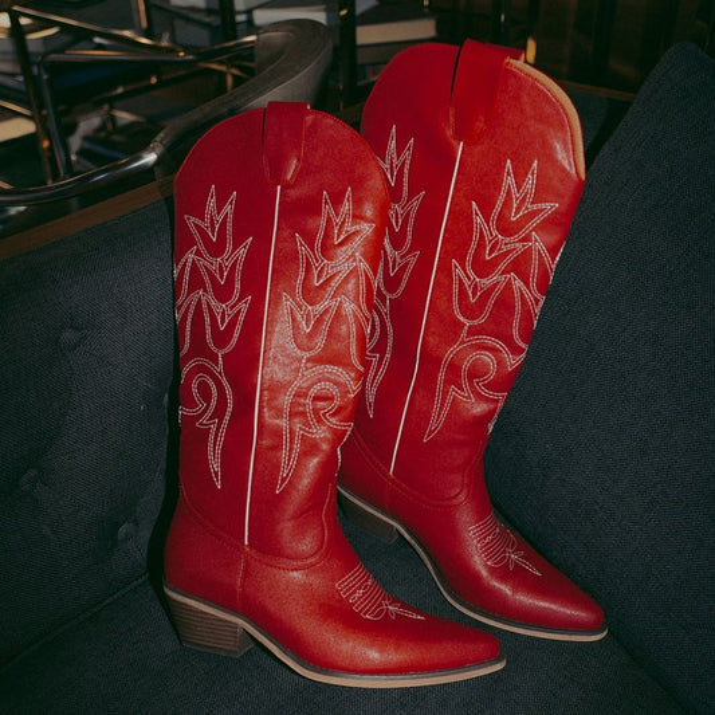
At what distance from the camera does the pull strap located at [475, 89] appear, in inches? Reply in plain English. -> The pull strap located at [475, 89] has a depth from the camera of 28 in.
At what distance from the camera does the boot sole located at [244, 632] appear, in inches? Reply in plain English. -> The boot sole located at [244, 632] has a depth from the camera of 31 in.
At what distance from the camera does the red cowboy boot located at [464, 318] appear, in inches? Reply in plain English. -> The red cowboy boot located at [464, 318] has a depth from the camera of 30 in.
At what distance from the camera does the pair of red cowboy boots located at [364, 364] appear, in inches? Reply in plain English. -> The pair of red cowboy boots located at [364, 364] has a depth from the camera of 30 in.
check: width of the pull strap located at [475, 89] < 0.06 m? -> Yes.
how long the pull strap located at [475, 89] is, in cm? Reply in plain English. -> The physical length of the pull strap located at [475, 89] comes to roughly 7 cm.
